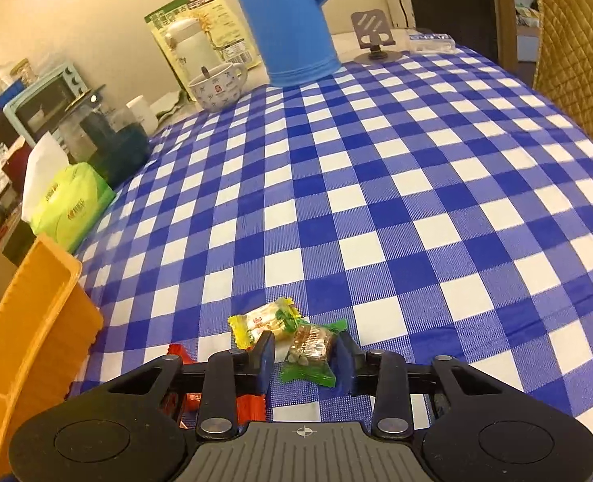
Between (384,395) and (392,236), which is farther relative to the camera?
(392,236)

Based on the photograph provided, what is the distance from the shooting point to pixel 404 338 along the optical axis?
157 mm

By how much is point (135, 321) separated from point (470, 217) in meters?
0.285

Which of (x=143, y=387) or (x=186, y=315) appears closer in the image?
(x=143, y=387)

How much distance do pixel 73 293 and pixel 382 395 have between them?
0.816 ft

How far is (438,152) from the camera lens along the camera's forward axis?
24.6 centimetres

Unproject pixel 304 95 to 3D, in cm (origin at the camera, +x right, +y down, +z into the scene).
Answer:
(1.1, -21.4, 40.7)

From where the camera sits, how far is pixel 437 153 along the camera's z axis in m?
0.247

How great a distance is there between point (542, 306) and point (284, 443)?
0.175 metres

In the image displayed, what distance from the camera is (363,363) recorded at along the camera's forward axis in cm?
9.2

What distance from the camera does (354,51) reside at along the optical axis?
0.507 meters

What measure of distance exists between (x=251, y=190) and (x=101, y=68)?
127.6 centimetres

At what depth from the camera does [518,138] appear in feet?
0.752

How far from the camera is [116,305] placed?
0.830 feet

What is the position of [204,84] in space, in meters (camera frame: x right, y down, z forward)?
(-0.152, -0.259, 0.433)

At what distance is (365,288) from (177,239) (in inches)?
7.44

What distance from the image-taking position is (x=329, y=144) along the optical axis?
30.1 centimetres

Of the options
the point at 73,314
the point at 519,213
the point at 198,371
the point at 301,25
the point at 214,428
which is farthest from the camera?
the point at 301,25

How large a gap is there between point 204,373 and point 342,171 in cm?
22.2

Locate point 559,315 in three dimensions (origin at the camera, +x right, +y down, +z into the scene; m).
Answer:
(0.160, 0.041, 0.127)

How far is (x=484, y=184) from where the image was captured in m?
0.208

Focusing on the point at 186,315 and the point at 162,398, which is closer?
the point at 162,398

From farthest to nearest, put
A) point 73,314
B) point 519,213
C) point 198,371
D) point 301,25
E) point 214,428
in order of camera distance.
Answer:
point 301,25
point 73,314
point 519,213
point 198,371
point 214,428
